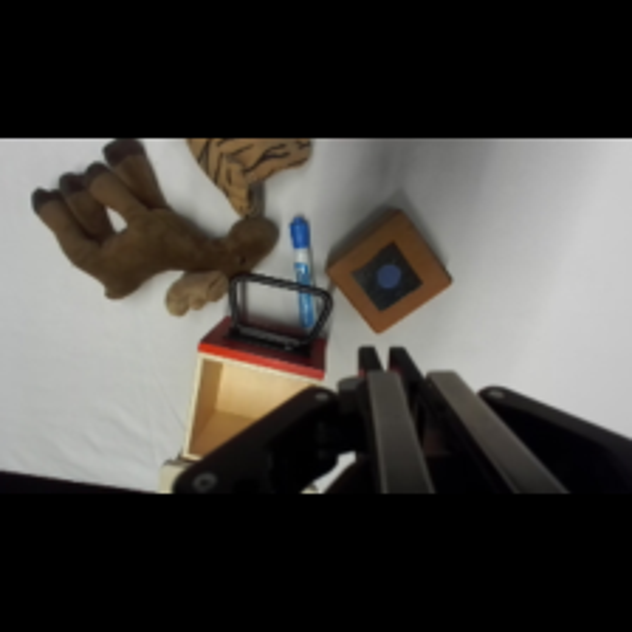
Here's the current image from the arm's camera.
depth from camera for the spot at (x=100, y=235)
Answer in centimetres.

It's roughly 34.0cm from the lens.

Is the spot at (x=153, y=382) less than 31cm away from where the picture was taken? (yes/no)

No

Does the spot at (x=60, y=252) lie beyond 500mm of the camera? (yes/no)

No

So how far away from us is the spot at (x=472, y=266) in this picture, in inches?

It's about 13.6in away.

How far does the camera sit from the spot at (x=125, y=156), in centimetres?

Around 31.2cm.

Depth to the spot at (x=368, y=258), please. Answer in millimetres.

312mm from the camera.

